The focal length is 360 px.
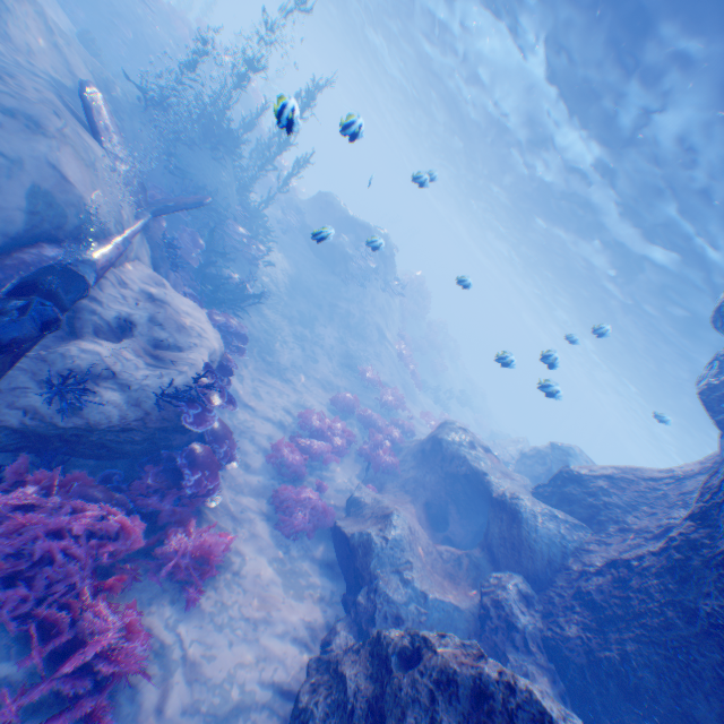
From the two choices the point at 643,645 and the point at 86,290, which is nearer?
the point at 643,645

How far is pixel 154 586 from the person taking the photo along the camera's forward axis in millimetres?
5637

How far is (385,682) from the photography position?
4688mm

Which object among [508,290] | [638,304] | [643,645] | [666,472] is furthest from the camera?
[508,290]

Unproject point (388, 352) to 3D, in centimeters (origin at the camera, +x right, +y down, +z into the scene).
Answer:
(158, -57, 2150)

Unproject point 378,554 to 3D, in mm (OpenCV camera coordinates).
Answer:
(359, 4225, 7930)

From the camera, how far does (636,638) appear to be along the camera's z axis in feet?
17.0

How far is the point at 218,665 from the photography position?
5461mm

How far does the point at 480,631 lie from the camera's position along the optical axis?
7008 mm

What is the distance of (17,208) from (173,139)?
816cm

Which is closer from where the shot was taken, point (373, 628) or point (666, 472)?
point (373, 628)

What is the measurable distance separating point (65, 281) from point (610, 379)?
1798 inches

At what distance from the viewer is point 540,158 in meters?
17.9

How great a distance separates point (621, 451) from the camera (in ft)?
261

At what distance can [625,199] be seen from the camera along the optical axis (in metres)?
14.3

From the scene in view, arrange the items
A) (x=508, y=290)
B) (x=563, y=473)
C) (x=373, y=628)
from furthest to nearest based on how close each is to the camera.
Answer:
(x=508, y=290)
(x=563, y=473)
(x=373, y=628)

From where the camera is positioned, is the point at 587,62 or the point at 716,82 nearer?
the point at 716,82

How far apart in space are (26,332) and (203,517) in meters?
4.60

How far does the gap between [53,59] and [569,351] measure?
52.6 meters

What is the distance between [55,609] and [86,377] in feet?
9.96

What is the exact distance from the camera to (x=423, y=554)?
346 inches

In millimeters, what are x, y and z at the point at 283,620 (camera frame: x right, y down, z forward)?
(-1452, 4773, 6684)

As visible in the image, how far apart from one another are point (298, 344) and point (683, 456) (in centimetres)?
4011
